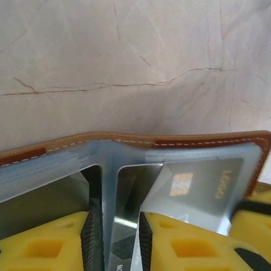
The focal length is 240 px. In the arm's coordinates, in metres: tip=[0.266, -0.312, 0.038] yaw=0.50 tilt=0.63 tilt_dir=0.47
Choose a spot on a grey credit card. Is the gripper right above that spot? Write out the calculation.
Grey credit card: pixel (191, 184)
Spot straight below the gripper: (114, 221)
Offset right in the image ≈ 0.031 m
Offset up in the image ≈ 0.011 m
Image right, in the arm's axes = (cos(yaw), sin(yaw)) = (cos(0.50), sin(0.50)) = (0.878, 0.479)
Image up, in the arm's axes = (-sin(yaw), cos(yaw)) = (-0.479, 0.878)
Move = offset right × image right + offset up × image up = 0.031 × (0.878, 0.479) + 0.011 × (-0.479, 0.878) = (0.022, 0.025) m
New position = tip + move = (0.266, -0.312) + (0.022, 0.025) = (0.288, -0.287) m
Distance to move = √(0.022² + 0.025²) = 0.033 m
Lined up (within 0.02 m)? 0.033 ≥ 0.02, so no
